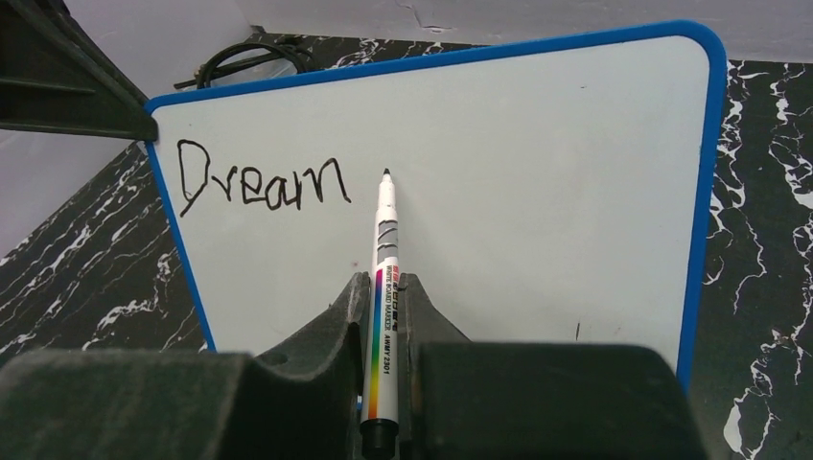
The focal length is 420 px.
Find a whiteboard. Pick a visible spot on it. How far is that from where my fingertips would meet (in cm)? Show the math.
Where the fingertips would meet: pixel (385, 283), depth ≈ 14.9 cm
Whiteboard: pixel (543, 139), depth ≈ 19.3 cm
Forward = object depth - fingertip depth = 19.3 - 14.9 = 4.4 cm
Right of the fingertips ≈ 7.1 cm
Down from the fingertips ≈ -6.2 cm
Distance = √(forward² + right² + down²) = √(4.4² + 7.1² + (-6.2)²) = 10.4 cm
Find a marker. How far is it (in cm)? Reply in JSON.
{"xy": [384, 287], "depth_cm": 13.6}
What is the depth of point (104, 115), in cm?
23.1
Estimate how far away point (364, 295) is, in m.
0.120
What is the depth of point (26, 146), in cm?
54.7
